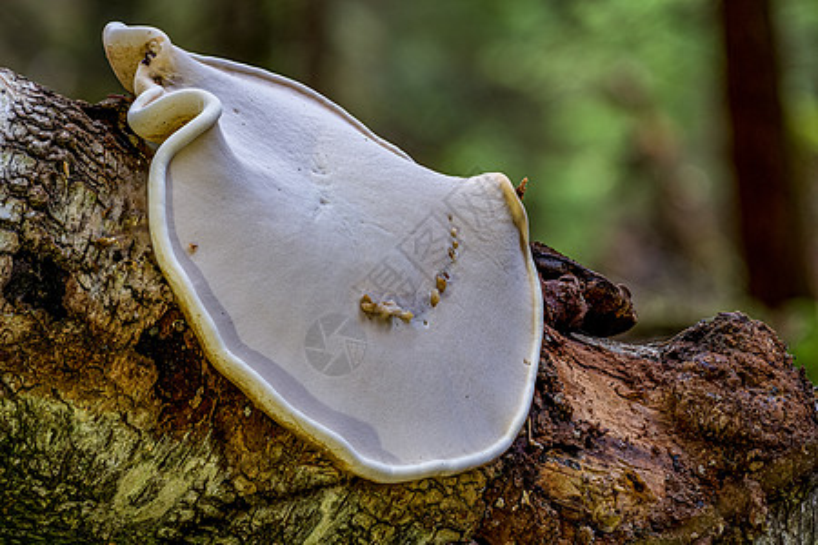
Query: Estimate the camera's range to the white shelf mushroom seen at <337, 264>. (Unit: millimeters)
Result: The white shelf mushroom seen at <337, 264> sits 303 mm from the camera.
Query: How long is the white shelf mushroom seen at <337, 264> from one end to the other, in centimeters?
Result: At its longest, the white shelf mushroom seen at <337, 264> measures roughly 16.0 cm.
